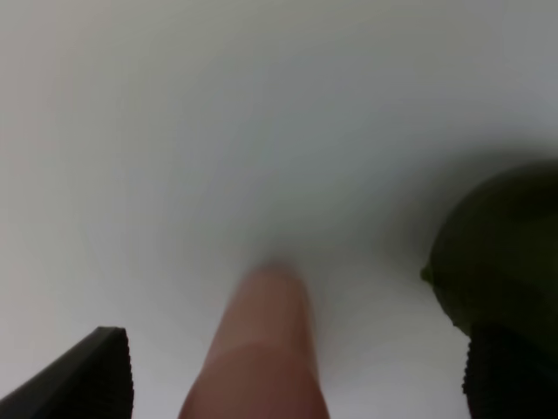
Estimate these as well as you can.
Input: Taking 7 cm as the threshold, is the spot at pixel [64, 115] beyond it from the camera?
1. No
2. Yes
Output: 2. Yes
Input: What's the range from the camera to the spot at pixel [215, 260]?
1. 18 cm
2. 10 cm
Output: 1. 18 cm
Input: Depth reading at the spot at pixel [313, 334]?
1. 8 cm
2. 37 cm
3. 18 cm
Output: 3. 18 cm
Input: Estimate the camera's range to the spot at pixel [159, 195].
1. 18 cm
2. 33 cm
Output: 1. 18 cm
